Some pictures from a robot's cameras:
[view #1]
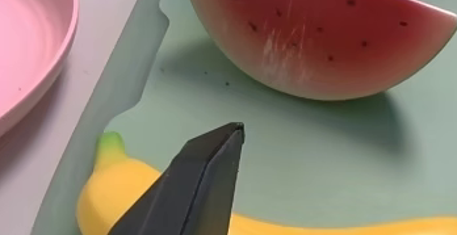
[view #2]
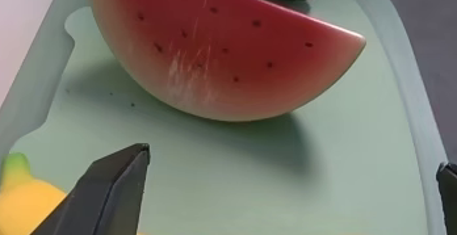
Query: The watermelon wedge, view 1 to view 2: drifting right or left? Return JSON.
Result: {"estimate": "left"}
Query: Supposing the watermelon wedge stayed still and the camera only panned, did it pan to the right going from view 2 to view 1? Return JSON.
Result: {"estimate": "no"}
